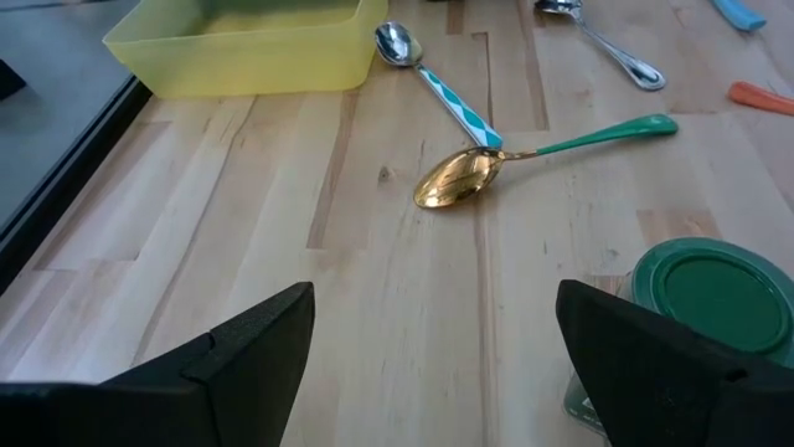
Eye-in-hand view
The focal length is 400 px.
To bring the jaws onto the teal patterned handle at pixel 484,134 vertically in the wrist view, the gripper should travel 2 centimetres up.
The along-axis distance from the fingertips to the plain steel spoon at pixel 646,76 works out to 25 centimetres.
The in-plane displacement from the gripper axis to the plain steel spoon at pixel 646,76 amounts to 19 centimetres right and 6 centimetres up.
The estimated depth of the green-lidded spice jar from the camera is 12 centimetres.
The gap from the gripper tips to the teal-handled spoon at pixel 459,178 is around 18 centimetres.
